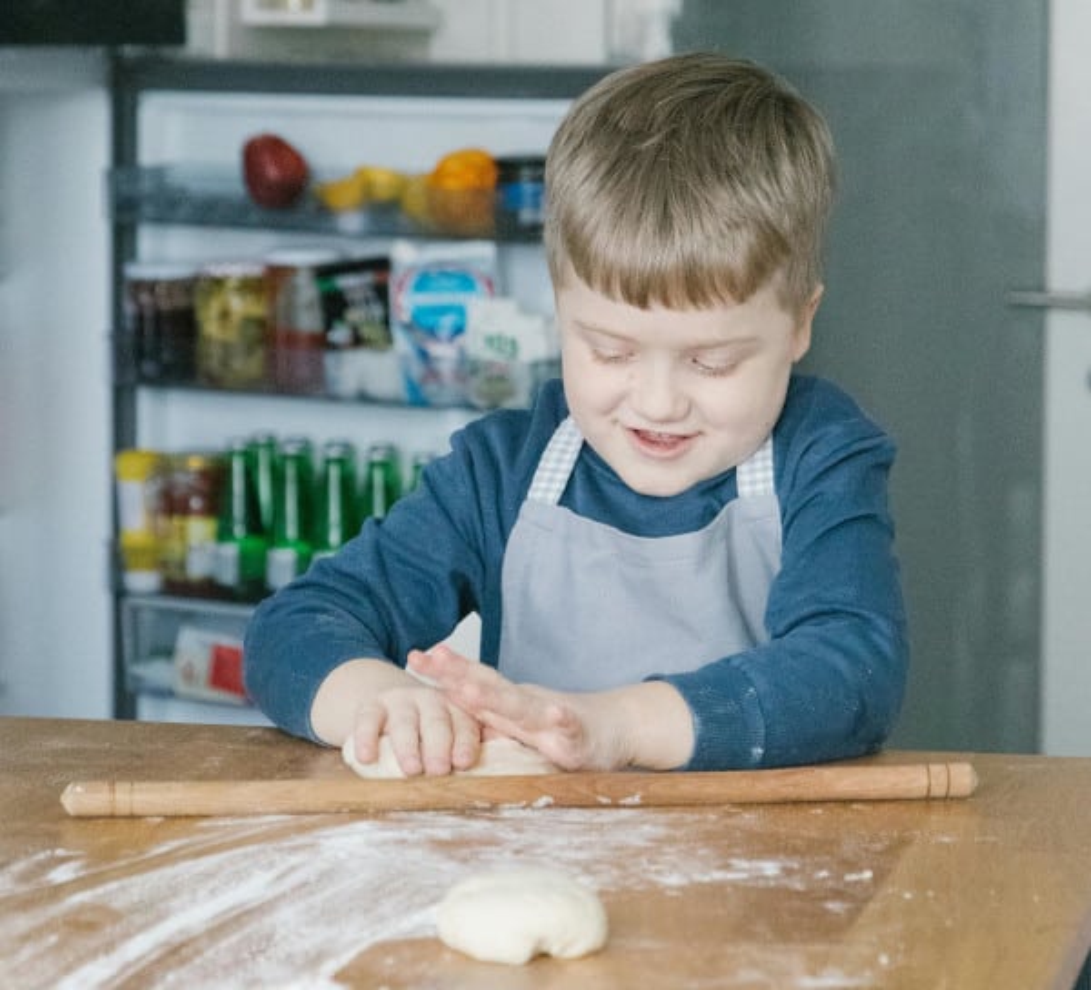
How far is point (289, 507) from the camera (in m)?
3.246
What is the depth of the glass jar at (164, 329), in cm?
330.3
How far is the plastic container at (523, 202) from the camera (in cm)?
295.3
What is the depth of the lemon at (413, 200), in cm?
309.0
